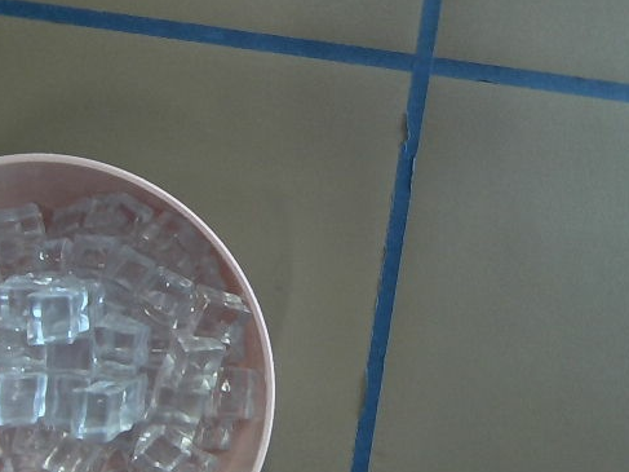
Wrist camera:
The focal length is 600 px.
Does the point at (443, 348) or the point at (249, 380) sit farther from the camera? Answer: the point at (443, 348)
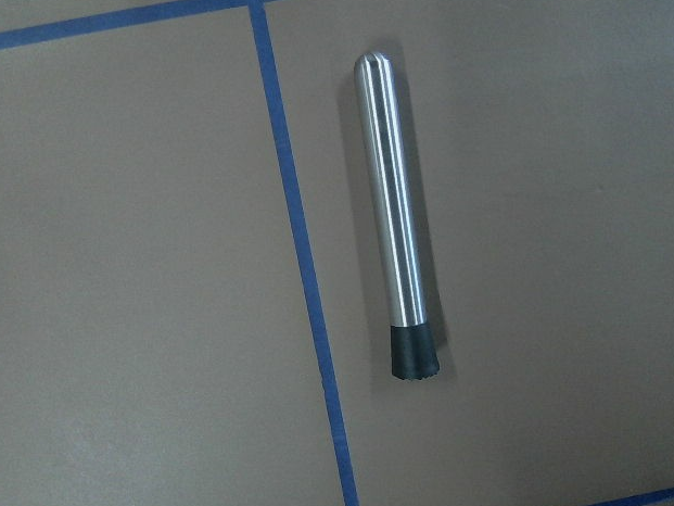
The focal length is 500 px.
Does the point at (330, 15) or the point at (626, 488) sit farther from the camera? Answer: the point at (626, 488)
